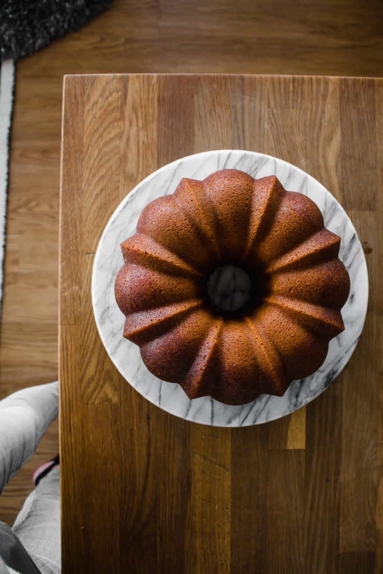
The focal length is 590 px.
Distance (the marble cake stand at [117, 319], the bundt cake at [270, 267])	18.2 centimeters
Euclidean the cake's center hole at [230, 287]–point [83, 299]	17.9 centimeters
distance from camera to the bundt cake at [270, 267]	60.1 centimeters
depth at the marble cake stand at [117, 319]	65.8 centimeters
